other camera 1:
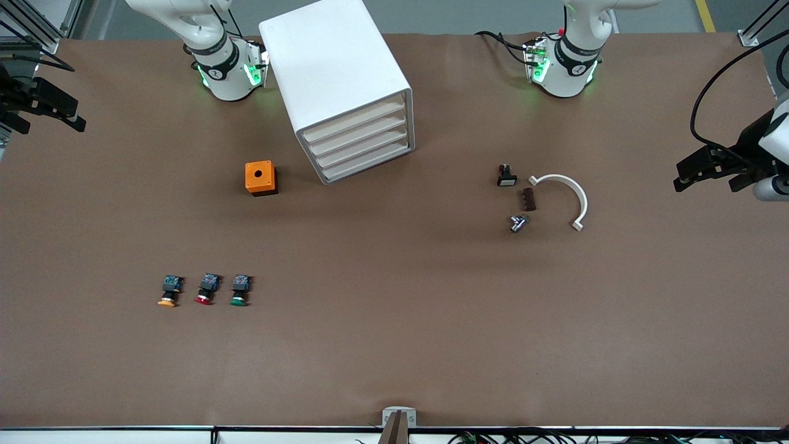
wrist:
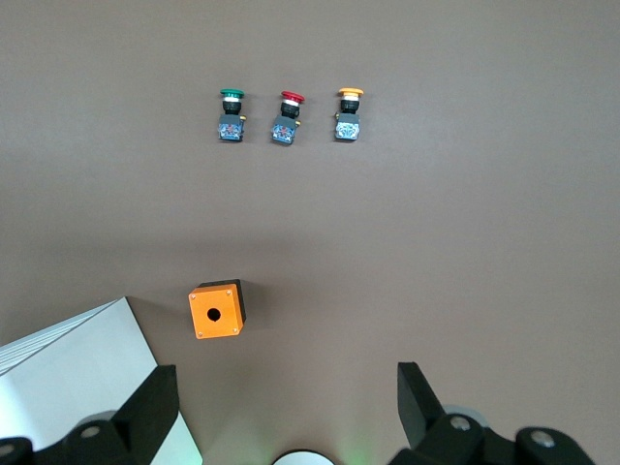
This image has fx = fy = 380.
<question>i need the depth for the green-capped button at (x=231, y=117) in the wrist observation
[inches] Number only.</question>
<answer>23.1</answer>
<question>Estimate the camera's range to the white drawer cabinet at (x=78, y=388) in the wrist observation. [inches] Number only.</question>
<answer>19.1</answer>
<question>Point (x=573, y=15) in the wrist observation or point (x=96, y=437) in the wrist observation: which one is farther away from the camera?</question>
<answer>point (x=573, y=15) in the wrist observation</answer>
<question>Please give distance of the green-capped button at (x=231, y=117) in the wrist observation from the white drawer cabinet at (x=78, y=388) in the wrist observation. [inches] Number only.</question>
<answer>17.2</answer>
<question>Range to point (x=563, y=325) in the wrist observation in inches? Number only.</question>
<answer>25.9</answer>
